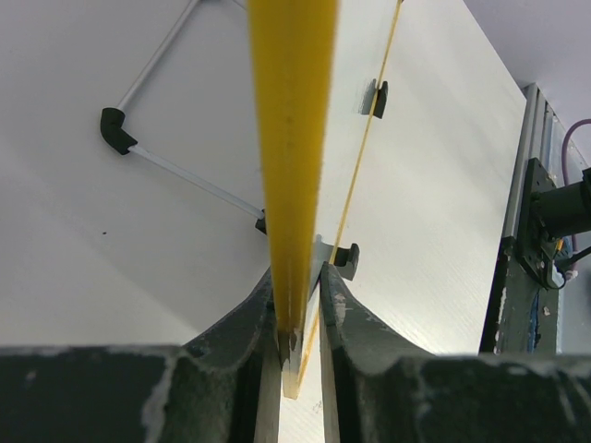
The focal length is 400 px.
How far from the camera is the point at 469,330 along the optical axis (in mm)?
361

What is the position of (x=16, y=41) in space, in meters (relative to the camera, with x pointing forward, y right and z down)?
(0.202, -0.140, -0.091)

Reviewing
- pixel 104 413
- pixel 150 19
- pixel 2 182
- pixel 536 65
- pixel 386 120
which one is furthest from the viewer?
pixel 536 65

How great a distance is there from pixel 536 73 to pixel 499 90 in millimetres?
181

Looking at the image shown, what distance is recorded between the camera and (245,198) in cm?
25.7

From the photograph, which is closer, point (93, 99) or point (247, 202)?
point (93, 99)

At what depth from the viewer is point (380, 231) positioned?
0.32 meters

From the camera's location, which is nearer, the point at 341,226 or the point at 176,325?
the point at 176,325

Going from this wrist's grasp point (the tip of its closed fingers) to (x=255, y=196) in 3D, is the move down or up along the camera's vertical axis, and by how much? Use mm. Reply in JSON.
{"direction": "up", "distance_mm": 36}

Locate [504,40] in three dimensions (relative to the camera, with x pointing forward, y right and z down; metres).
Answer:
(0.667, 0.358, -0.310)

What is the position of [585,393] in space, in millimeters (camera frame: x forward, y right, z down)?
(31, 23, 14)

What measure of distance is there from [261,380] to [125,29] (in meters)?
0.24

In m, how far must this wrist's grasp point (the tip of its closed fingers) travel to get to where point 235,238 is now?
0.10

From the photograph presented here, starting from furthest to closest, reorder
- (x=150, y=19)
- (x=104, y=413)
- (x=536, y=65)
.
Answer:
(x=536, y=65), (x=150, y=19), (x=104, y=413)

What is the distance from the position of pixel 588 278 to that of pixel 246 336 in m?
0.67

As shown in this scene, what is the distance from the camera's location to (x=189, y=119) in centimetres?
25.0

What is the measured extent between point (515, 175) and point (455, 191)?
0.17m

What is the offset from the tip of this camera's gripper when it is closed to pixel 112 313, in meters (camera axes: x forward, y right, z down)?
(0.044, -0.090, 0.025)

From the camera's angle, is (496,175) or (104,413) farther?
(496,175)

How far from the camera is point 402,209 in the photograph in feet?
1.15

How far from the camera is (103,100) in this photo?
0.22m

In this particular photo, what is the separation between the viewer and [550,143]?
63.1cm

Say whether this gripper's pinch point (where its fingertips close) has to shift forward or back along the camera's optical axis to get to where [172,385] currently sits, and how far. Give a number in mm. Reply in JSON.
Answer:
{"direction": "back", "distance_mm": 116}

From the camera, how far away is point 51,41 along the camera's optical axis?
0.696ft

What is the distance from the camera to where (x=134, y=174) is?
21.9 centimetres

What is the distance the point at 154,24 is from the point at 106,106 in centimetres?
7.1

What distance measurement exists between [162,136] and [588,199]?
468 mm
